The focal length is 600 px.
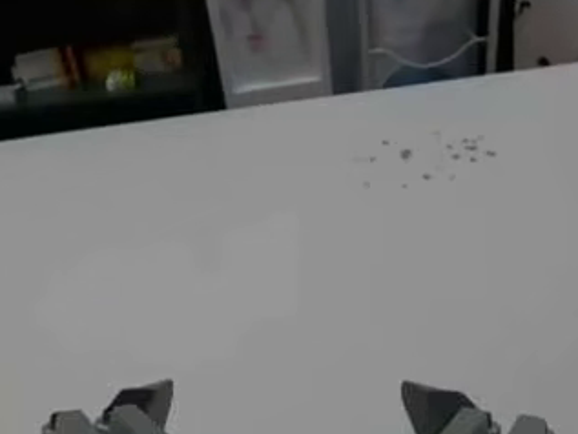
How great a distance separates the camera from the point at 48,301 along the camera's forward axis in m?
0.419

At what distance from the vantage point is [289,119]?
623 millimetres

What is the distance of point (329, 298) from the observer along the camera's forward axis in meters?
0.387

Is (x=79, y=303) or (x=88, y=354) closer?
(x=88, y=354)

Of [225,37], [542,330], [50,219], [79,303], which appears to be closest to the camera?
[542,330]

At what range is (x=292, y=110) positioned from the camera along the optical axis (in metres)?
0.640

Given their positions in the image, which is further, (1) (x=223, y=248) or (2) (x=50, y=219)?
(2) (x=50, y=219)

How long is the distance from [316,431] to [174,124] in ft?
1.421

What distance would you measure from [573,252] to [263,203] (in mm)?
232

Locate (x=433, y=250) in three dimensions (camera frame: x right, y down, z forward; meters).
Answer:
(0.098, 0.023, 0.414)

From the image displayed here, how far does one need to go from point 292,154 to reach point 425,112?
142 mm

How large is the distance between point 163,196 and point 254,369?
23.1 cm

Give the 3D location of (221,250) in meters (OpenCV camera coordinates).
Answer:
(-0.051, 0.025, 0.445)

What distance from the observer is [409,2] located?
6.257ft

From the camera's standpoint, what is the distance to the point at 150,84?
1.775 m

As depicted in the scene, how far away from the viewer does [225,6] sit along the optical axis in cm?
154.6

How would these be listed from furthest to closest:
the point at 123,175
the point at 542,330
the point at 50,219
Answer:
the point at 123,175 > the point at 50,219 > the point at 542,330

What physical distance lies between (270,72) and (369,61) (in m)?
0.330

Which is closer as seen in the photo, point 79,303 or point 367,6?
point 79,303

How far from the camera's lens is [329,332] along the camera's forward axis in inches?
14.20

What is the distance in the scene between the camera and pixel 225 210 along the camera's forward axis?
0.492m

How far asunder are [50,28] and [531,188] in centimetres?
183.6

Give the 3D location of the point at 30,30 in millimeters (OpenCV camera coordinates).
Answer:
(-840, -603, 1922)
